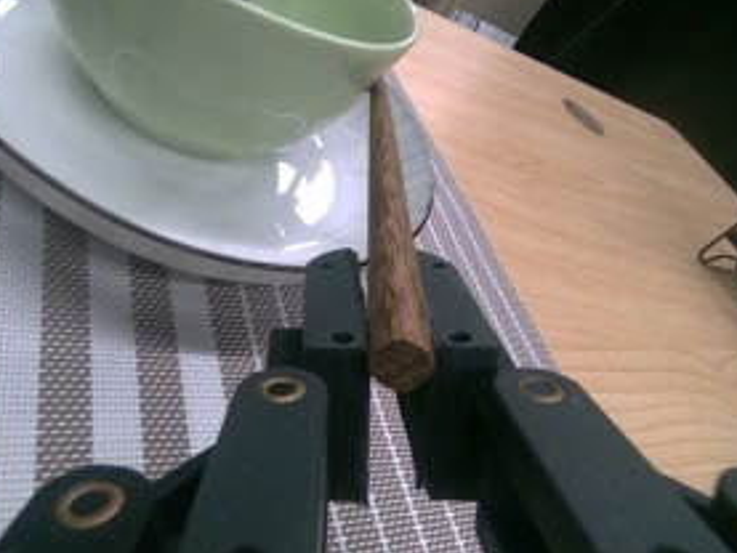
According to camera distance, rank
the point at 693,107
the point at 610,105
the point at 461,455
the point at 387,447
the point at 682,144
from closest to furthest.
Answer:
1. the point at 461,455
2. the point at 387,447
3. the point at 610,105
4. the point at 682,144
5. the point at 693,107

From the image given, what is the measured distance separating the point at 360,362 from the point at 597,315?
25.2 centimetres

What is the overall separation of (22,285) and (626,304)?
0.974 ft

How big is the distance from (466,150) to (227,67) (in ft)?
0.729

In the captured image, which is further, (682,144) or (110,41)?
(682,144)

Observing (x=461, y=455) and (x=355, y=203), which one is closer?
(x=461, y=455)

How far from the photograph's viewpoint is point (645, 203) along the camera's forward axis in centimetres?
46.8

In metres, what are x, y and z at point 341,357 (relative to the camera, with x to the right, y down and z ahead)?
(-0.004, 0.011, 0.077)

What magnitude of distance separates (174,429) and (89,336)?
0.106 feet

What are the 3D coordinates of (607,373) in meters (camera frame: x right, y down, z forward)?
(0.107, 0.044, 0.271)

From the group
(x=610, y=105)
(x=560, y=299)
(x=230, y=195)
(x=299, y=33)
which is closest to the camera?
(x=299, y=33)

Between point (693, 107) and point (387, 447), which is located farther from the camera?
point (693, 107)

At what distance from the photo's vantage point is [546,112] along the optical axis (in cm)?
48.3

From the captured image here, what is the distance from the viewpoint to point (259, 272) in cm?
14.7

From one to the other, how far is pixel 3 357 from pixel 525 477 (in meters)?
0.117

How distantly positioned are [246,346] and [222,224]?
0.138ft

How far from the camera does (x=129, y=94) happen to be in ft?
0.534

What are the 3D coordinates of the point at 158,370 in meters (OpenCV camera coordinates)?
(-0.054, 0.024, 0.145)

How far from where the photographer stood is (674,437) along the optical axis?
0.878 ft

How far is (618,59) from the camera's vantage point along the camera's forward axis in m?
1.561

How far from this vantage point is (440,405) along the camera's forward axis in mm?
79

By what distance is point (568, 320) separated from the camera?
28.1 cm

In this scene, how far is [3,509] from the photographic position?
0.108 metres
